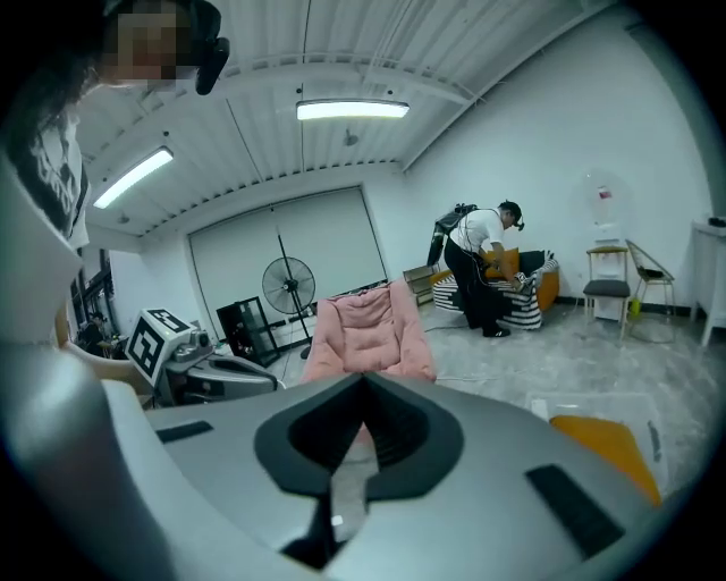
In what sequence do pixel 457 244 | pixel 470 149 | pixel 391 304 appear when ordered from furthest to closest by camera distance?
pixel 470 149 > pixel 457 244 > pixel 391 304

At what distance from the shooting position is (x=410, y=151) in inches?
105.30

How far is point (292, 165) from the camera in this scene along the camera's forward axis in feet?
7.537

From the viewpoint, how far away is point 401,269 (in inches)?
125.07

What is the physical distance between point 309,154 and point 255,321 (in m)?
2.687

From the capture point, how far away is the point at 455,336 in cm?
168.3

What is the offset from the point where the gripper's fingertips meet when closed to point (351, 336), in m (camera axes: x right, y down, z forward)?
(-0.065, 0.270, 0.955)

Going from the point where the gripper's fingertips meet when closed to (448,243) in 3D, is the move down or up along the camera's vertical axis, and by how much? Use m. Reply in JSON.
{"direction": "up", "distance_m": 0.448}

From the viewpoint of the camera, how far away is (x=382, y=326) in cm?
105.8

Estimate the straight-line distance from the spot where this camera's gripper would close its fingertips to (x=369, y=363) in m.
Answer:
0.942

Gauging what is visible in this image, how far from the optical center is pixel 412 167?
9.618ft

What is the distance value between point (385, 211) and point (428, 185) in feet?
3.109

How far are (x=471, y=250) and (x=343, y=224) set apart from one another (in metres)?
2.373

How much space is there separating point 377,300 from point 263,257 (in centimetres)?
254.5

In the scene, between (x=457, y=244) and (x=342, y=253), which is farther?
(x=342, y=253)

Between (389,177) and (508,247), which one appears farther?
(389,177)

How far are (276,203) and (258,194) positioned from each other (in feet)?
1.236

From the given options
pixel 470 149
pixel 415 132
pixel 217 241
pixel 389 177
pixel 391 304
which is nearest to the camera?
pixel 391 304

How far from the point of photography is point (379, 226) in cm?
304.6

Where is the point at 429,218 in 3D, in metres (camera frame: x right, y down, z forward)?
(1.298, -1.308, 3.048)

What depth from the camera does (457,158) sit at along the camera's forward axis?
199.5cm

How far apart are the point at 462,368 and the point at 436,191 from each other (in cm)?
281.1

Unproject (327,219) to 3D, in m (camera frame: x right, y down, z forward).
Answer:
(-0.654, -1.240, 3.028)

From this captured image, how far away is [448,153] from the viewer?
208.9cm

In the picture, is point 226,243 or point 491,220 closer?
point 491,220

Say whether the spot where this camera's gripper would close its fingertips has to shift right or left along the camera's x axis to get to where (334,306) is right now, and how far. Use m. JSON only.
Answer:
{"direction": "left", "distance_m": 0.187}

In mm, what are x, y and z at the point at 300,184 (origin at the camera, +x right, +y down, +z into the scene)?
(-1087, -1774, 2623)
